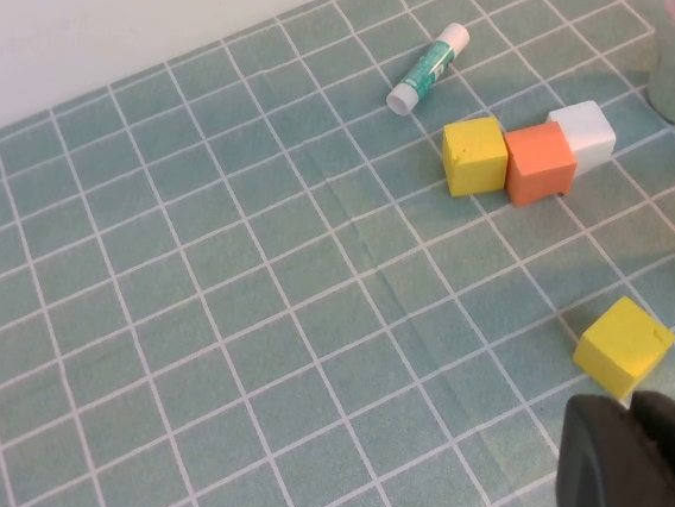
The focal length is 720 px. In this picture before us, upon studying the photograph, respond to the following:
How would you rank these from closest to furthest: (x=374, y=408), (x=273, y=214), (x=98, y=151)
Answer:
(x=374, y=408) < (x=273, y=214) < (x=98, y=151)

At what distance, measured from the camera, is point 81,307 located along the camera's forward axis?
1.533ft

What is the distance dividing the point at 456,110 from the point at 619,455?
44.8cm

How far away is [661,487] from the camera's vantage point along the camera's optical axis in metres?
0.09

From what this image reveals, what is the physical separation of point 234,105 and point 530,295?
25.9cm

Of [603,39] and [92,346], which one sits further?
[603,39]

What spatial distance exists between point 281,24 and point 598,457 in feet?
1.76

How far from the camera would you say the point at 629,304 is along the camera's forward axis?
39.2 centimetres

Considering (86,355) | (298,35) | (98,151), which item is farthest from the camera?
(298,35)

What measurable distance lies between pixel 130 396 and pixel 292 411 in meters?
0.10

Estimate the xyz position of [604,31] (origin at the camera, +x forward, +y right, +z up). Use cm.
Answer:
(54.5, 19.9, 16.6)

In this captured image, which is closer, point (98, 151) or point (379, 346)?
point (379, 346)

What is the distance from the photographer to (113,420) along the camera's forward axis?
425 mm

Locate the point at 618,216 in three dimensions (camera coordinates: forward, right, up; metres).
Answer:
(0.460, 0.178, 0.024)

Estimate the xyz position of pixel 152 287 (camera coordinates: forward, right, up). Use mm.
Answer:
(470, -120, -22)

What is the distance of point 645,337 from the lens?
0.38m

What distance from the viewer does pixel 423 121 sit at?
0.52m

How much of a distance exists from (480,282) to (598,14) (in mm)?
252

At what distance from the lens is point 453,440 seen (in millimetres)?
399

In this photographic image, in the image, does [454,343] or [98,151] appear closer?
[454,343]

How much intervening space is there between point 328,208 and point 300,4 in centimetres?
20.1

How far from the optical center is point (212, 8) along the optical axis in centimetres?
56.0

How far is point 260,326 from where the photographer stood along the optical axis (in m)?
0.45
